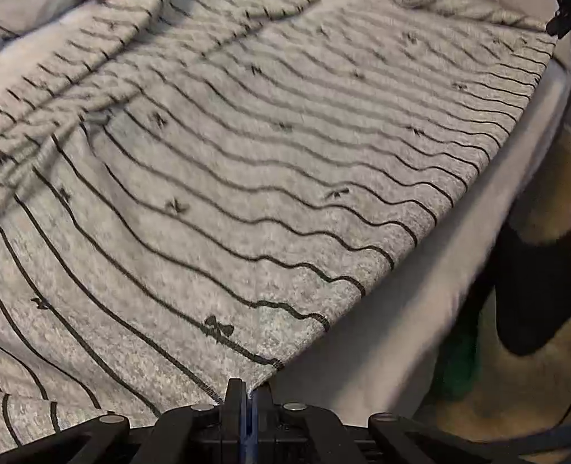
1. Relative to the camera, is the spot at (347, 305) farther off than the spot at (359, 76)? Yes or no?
no
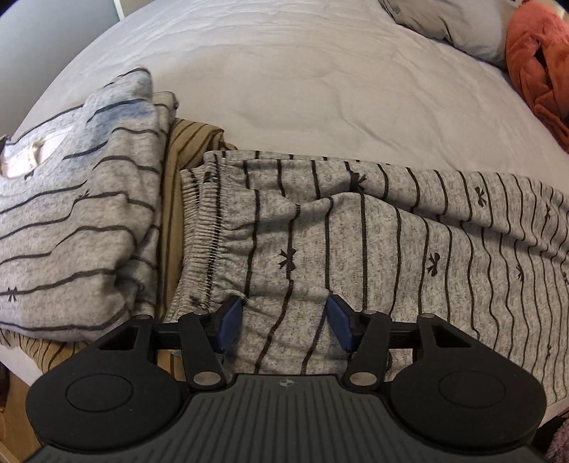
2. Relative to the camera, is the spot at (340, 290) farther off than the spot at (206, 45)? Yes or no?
no
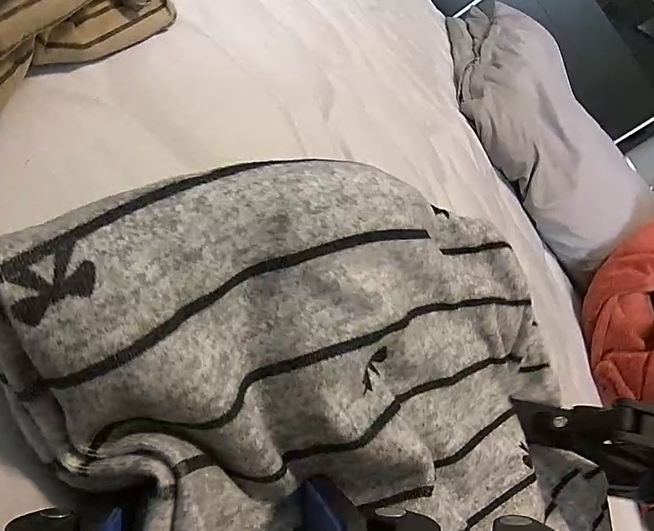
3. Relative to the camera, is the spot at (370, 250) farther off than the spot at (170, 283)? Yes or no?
yes
